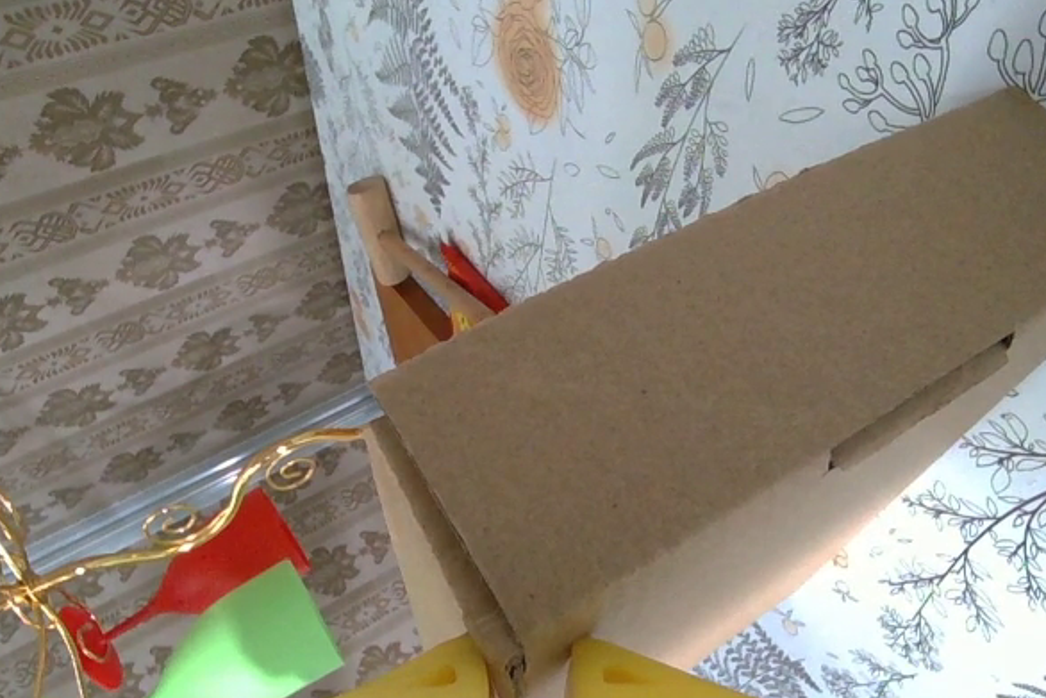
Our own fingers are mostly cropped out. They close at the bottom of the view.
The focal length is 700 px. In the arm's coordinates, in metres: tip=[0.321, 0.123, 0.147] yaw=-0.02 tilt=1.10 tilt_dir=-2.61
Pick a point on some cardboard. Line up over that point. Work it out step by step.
Cardboard: pixel (629, 463)
Where the gripper would land: (692, 574)
Offset right in the image ≈ -0.011 m
Offset up in the image ≈ 0.020 m
Image right, in the arm's axes = (cos(yaw), sin(yaw)) = (cos(-0.02), sin(-0.02)) = (1.000, -0.020)
Image up, in the arm's axes = (-sin(yaw), cos(yaw)) = (0.020, 1.000)
Move = offset right × image right + offset up × image up = -0.011 × (1.000, -0.020) + 0.020 × (0.020, 1.000) = (-0.011, 0.020) m
Goal = tip + move = (0.321, 0.123) + (-0.011, 0.020) = (0.310, 0.143) m
Length of the move = √((-0.011)² + 0.020²) = 0.023 m
Lined up already (within 0.02 m)? 0.023 ≥ 0.02, so no
